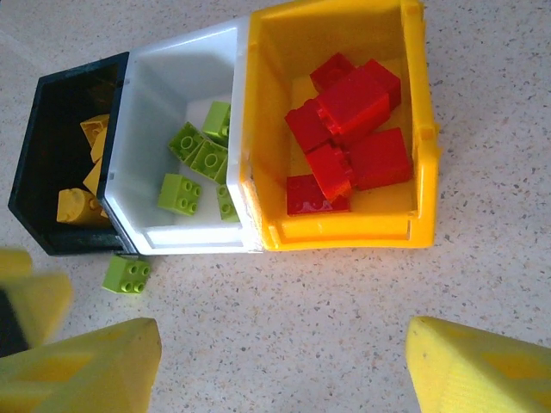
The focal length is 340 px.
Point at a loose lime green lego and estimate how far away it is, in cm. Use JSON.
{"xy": [126, 274], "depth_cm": 30.7}
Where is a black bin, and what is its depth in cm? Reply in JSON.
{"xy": [60, 129], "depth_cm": 35.5}
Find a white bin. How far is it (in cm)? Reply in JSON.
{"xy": [172, 86], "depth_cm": 33.6}
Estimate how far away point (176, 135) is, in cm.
33.0
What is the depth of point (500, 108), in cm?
25.3
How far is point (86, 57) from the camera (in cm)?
46.1
